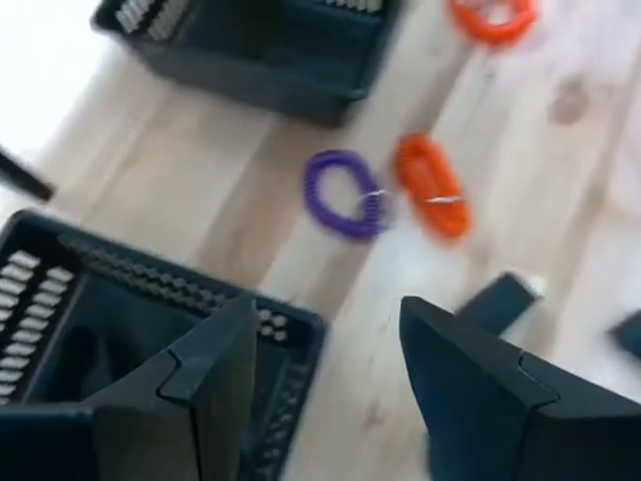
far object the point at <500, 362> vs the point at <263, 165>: the point at <263, 165>
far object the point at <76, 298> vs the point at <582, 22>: the point at <582, 22>
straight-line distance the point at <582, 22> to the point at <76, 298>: 35 cm
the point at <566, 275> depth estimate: 23 cm
